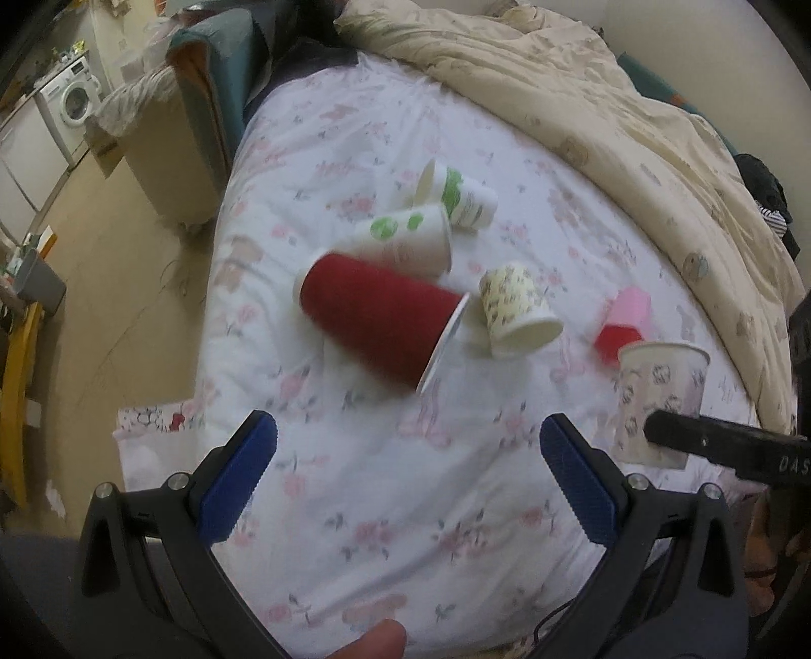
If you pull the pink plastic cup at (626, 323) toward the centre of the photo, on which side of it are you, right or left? Left.
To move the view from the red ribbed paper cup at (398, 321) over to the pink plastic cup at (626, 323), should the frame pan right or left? Right.
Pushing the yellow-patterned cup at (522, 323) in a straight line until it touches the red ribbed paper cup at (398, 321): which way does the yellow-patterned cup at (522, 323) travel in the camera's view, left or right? Left.
